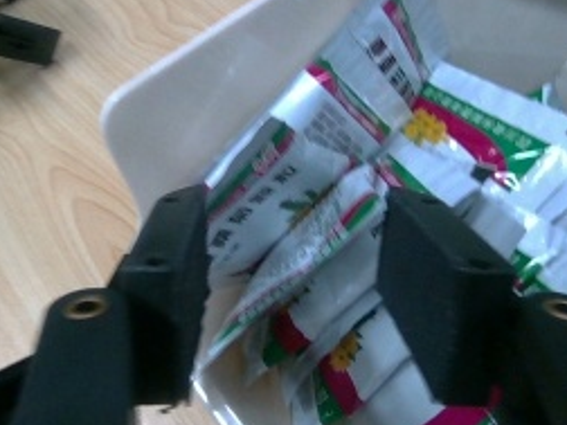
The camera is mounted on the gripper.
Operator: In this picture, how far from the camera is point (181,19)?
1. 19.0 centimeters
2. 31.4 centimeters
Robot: 2
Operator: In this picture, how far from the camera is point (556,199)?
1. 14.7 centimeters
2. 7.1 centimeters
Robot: 1
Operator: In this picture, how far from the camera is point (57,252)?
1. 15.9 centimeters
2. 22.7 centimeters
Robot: 2
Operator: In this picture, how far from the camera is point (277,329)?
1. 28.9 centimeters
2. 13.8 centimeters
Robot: 2
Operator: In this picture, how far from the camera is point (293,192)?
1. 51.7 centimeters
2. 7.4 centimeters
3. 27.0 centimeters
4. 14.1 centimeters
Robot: 4
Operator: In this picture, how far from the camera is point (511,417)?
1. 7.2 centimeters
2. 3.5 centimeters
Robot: 1
